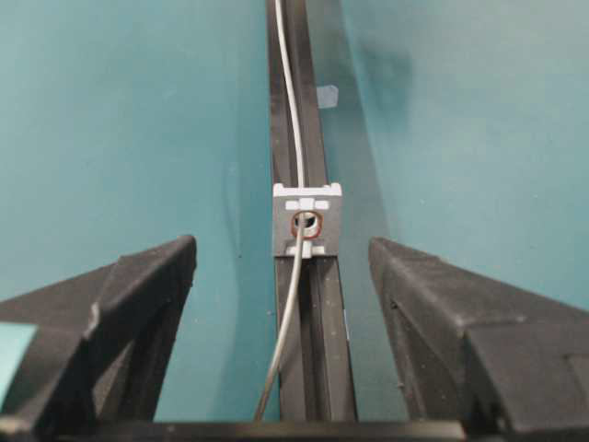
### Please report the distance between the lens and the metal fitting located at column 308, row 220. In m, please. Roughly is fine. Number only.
0.18

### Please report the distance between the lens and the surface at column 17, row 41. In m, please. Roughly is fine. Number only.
0.33

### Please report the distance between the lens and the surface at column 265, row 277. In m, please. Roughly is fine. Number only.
0.23

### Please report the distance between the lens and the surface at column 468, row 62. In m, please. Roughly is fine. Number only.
0.33

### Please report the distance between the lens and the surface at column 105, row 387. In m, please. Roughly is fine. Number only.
0.12

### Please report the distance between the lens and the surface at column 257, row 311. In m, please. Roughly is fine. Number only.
0.22

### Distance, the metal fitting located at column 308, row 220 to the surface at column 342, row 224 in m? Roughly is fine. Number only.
0.07

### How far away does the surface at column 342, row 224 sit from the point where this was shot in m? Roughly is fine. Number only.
0.25

